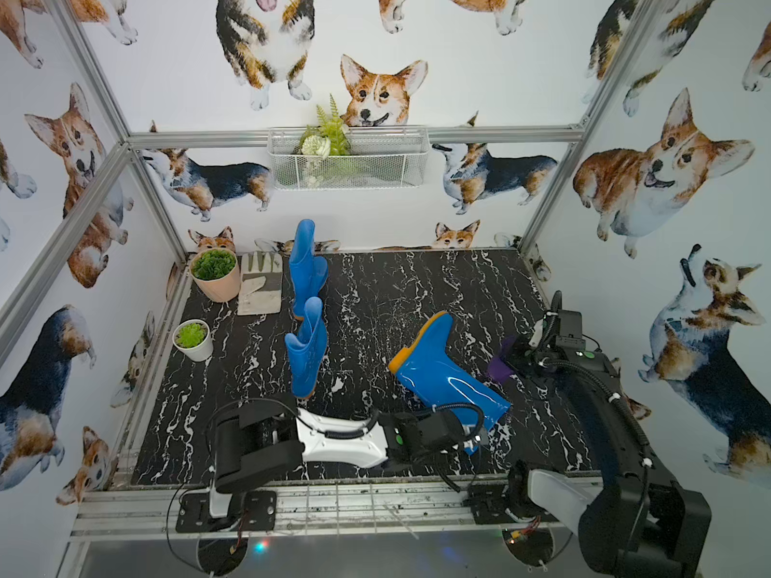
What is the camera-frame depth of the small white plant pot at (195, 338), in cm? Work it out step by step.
Opposite edges: (182, 351), (208, 325)
Real span ~ 9.1 cm
Span in the image = sqrt((208 - 182)**2 + (351 - 325)**2) = 37 px
Focal length ~ 360 px
Distance = focal length * real span / span in the image = 360 * 9.1 / 37 = 88.5 cm
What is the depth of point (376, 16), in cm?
76.3
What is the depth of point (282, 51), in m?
0.806
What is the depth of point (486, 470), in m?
0.809
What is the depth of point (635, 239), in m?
0.826
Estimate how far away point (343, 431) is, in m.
0.523
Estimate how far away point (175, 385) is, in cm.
93.7
